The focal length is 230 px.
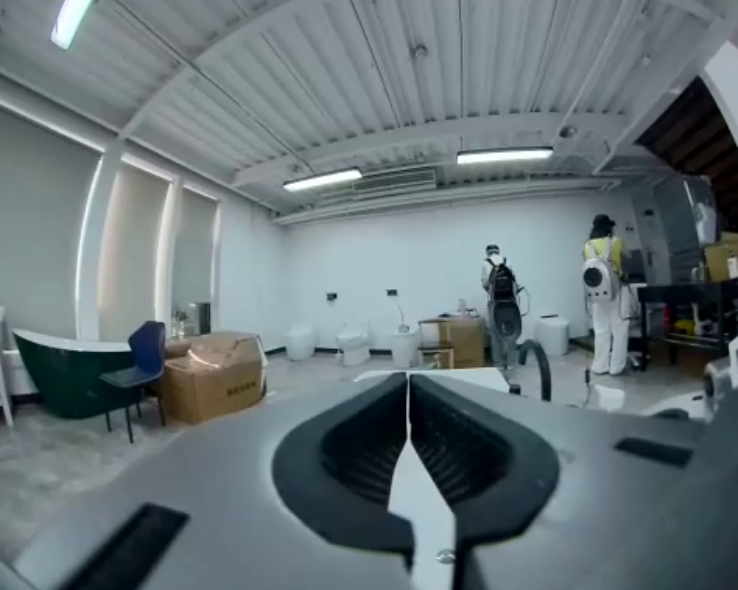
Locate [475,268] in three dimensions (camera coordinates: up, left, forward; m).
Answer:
(0.408, -1.752, 3.593)

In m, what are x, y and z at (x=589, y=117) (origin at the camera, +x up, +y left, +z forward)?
(1.981, -2.502, 1.494)

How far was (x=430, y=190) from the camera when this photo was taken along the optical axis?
3.401 m

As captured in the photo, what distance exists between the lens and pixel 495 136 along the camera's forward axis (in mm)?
2276

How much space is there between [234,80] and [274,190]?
240.3 centimetres

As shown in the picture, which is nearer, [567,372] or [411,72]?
[411,72]

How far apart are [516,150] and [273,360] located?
4.798m

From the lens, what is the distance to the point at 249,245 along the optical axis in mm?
4074

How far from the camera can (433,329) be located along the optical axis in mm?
3035

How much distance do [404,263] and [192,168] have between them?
3.567 meters

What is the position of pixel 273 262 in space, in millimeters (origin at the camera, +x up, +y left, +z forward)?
(619, 1937, 4622)

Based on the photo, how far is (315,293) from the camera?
465.9 centimetres

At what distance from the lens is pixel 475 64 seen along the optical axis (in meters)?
1.308

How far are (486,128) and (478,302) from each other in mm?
2623

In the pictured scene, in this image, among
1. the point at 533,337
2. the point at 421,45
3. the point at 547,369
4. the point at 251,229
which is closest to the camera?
the point at 547,369

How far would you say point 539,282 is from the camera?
3230mm

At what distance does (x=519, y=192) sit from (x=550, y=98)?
180.3 centimetres

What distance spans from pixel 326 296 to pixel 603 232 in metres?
4.347

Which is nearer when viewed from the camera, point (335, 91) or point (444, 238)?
point (335, 91)

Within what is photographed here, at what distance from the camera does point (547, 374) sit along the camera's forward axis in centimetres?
43.8

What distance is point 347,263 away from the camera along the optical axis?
4.392m

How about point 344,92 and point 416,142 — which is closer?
point 344,92

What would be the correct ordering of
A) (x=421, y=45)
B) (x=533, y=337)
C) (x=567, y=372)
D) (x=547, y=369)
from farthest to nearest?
(x=533, y=337)
(x=567, y=372)
(x=421, y=45)
(x=547, y=369)
